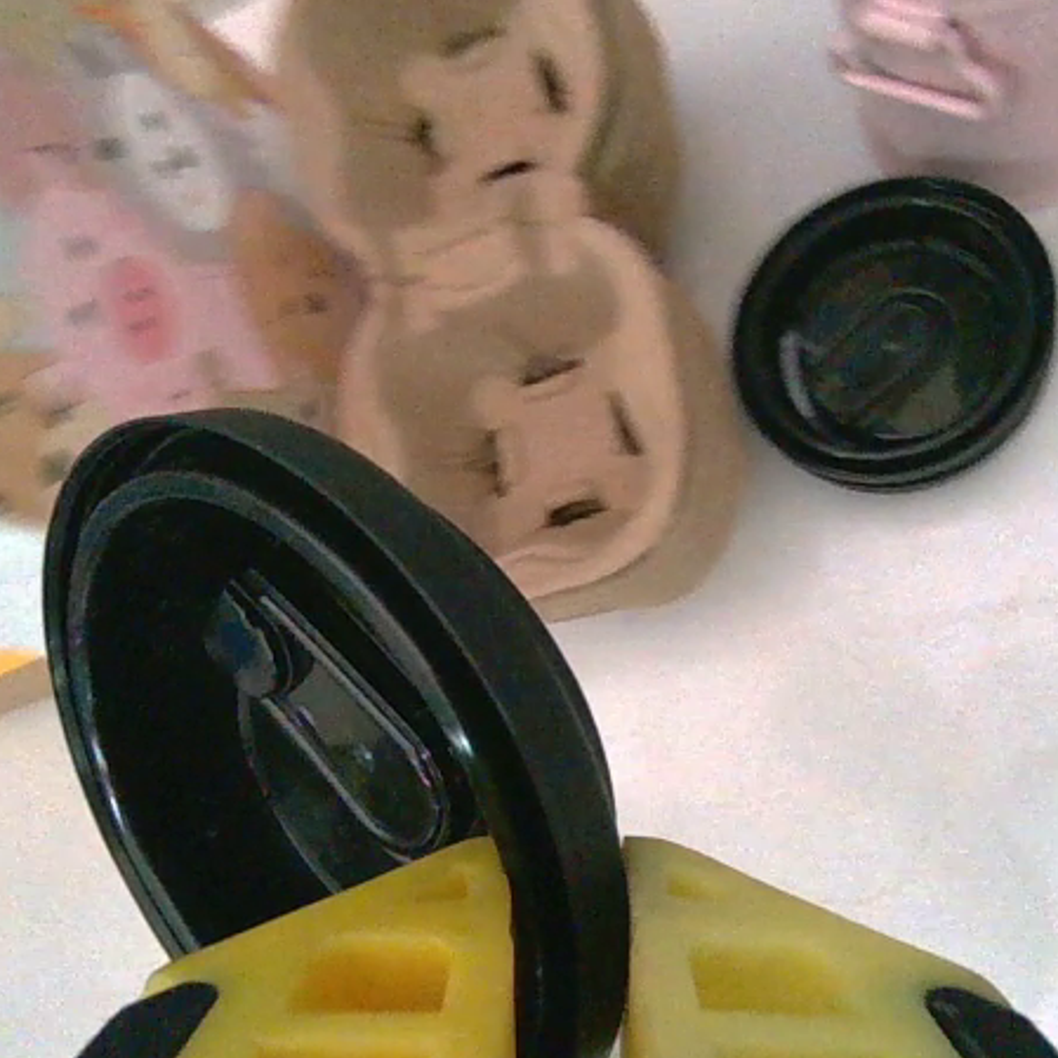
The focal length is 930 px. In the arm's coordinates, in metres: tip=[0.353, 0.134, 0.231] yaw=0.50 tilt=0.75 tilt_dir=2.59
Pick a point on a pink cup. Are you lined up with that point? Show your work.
Pink cup: pixel (1026, 95)
Where the gripper would land if lowered vertically: (862, 766)
Error right in the picture ≈ 0.058 m
Error up in the picture ≈ 0.168 m
Picture right, in the arm's axes = (cos(yaw), sin(yaw)) = (cos(0.50), sin(0.50)) = (0.878, 0.479)
Picture up, in the arm's axes = (-sin(yaw), cos(yaw)) = (-0.479, 0.878)
Move = error right × picture right + error up × picture up = 0.058 × (0.878, 0.479) + 0.168 × (-0.479, 0.878) = (-0.030, 0.175) m
New position = tip + move = (0.353, 0.134) + (-0.030, 0.175) = (0.323, 0.309) m
Length of the move = √((-0.030)² + 0.175²) = 0.178 m
Lined up (within 0.02 m)? 0.178 ≥ 0.02, so no
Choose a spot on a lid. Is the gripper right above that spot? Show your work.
Lid: pixel (896, 321)
Where the gripper would land if lowered vertically: (862, 766)
Error right in the picture ≈ 0.021 m
Error up in the picture ≈ 0.134 m
Picture right, in the arm's axes = (cos(yaw), sin(yaw)) = (cos(0.50), sin(0.50)) = (0.878, 0.479)
Picture up, in the arm's axes = (-sin(yaw), cos(yaw)) = (-0.479, 0.878)
Move = error right × picture right + error up × picture up = 0.021 × (0.878, 0.479) + 0.134 × (-0.479, 0.878) = (-0.046, 0.128) m
New position = tip + move = (0.353, 0.134) + (-0.046, 0.128) = (0.307, 0.262) m
Length of the move = √((-0.046)² + 0.128²) = 0.136 m
Lined up (within 0.02 m)? 0.136 ≥ 0.02, so no
